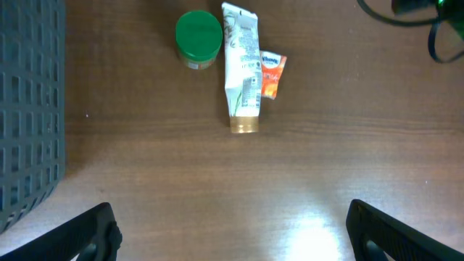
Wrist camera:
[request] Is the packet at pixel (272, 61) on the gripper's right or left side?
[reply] right
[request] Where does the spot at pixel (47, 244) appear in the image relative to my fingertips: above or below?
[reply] below
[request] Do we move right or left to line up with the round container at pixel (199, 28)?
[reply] left
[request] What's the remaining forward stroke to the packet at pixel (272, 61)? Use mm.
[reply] 348 mm
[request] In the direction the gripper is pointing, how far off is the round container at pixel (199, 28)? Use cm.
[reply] 28.7 cm
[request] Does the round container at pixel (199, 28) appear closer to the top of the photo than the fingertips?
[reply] yes
